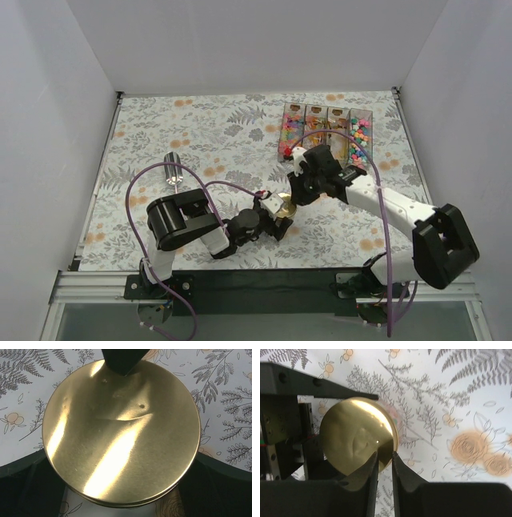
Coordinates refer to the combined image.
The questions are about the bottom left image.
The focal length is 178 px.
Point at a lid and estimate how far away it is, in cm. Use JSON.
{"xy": [121, 431], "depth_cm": 8.8}
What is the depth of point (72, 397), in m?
0.096
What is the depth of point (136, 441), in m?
0.086
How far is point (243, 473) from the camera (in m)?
0.075
